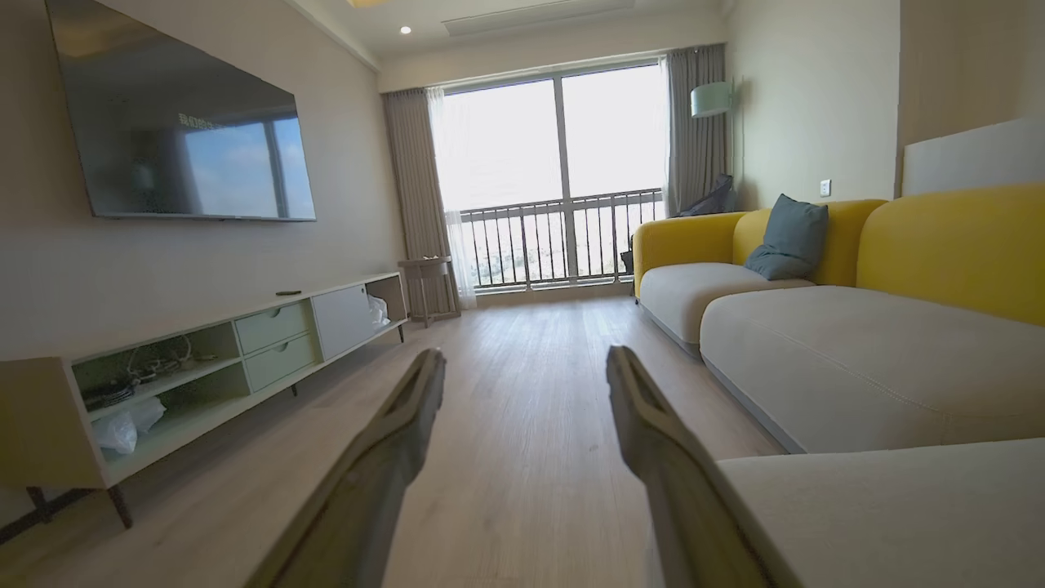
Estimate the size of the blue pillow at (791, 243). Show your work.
Real size ≈ 32.4 cm
Endpoints: (773, 280), (812, 204)
Size in pixels = √((812 − 773)² + (280 − 204)²) = 85 px
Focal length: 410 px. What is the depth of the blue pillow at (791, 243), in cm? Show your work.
Distance from the camera = focal length × real size ÷ size in pixels = 410 × 32.4 ÷ 85 = 156.3 cm
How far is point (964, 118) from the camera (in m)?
1.459
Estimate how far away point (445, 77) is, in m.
3.389
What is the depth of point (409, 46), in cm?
334.9
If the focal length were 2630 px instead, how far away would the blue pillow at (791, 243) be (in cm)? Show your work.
Distance from the camera = focal length × real size ÷ size in pixels = 2630 × 32.4 ÷ 85 = 1002.5 cm
